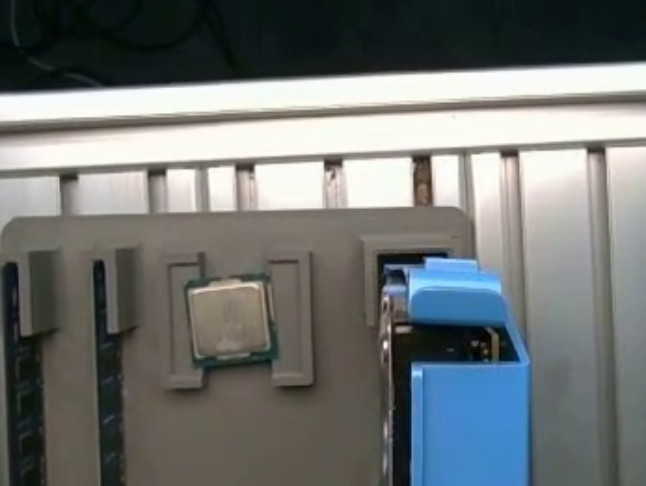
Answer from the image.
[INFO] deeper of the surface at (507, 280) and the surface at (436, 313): The surface at (507, 280)
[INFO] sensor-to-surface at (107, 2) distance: 119cm
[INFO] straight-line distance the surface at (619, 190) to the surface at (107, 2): 105cm
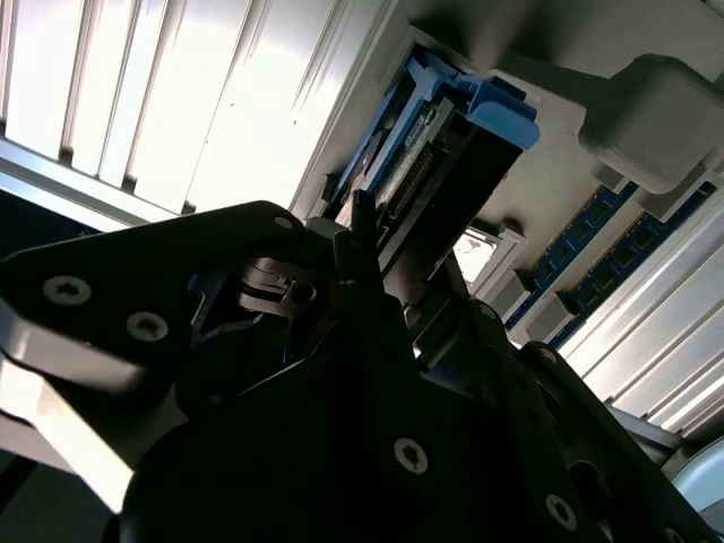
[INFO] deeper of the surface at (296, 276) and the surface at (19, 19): The surface at (19, 19)
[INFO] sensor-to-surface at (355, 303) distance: 9cm
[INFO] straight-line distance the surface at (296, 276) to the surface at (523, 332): 25cm
